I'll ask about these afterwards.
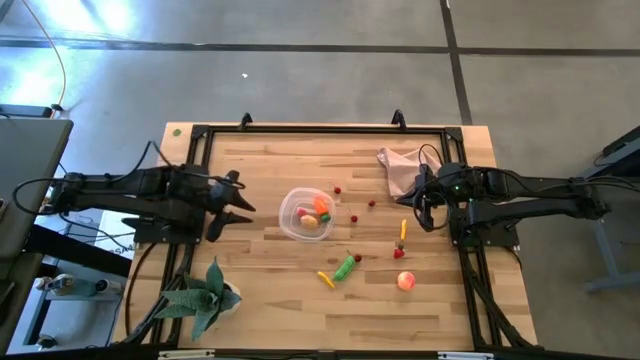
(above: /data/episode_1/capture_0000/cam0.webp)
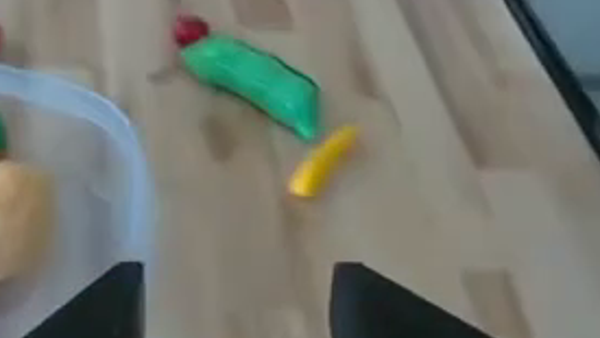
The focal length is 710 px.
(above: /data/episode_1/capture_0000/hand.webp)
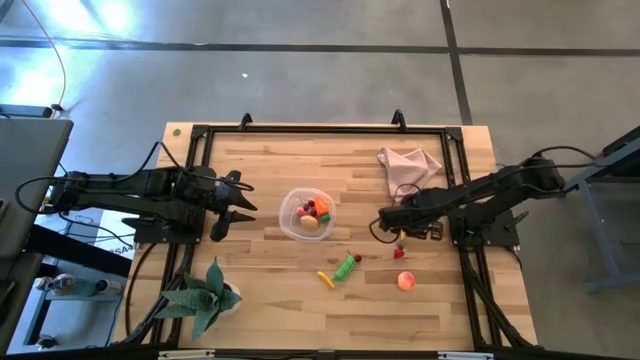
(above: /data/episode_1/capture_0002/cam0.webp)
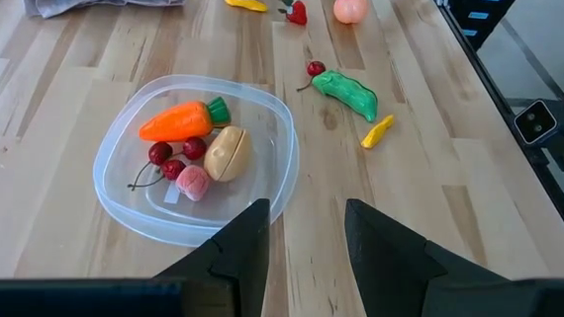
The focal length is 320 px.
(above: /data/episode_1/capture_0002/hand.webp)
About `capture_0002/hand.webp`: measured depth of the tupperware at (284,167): 34.7 cm
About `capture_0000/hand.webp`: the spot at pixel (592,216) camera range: 44.1 cm
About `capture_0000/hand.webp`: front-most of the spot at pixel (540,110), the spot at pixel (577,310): the spot at pixel (577,310)
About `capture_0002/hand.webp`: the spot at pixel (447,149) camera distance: 39.7 cm
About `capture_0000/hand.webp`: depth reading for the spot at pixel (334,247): 37.2 cm
